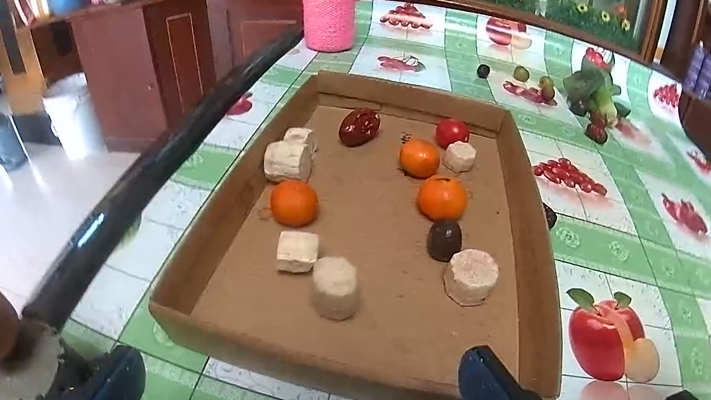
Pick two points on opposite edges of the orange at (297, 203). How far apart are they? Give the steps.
Actual size ≈ 3.1 cm
Opposite edges: (270, 201), (318, 205)
Size in pixels = sqrt((318 - 270)^2 + (205 - 201)^2) = 48 px
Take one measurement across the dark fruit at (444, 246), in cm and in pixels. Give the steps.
Actual size ≈ 2.6 cm
Opposite edges: (444, 219), (444, 262)
Size in pixels = 262 - 219 = 43 px
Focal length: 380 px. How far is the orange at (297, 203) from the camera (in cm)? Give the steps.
Distance from the camera = focal length * actual size / size in pixels = 380 * 3.1 / 48 = 24.5 cm
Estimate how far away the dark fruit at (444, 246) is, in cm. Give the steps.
Distance from the camera = focal length * actual size / size in pixels = 380 * 2.6 / 43 = 23.0 cm
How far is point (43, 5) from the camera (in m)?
1.20
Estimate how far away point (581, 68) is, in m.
0.41
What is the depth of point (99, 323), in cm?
20.7
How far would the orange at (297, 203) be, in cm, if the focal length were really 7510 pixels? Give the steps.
Distance from the camera = focal length * actual size / size in pixels = 7510 * 3.1 / 48 = 485.0 cm
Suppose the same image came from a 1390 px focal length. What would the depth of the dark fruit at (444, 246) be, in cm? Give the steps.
Distance from the camera = focal length * actual size / size in pixels = 1390 * 2.6 / 43 = 84.0 cm
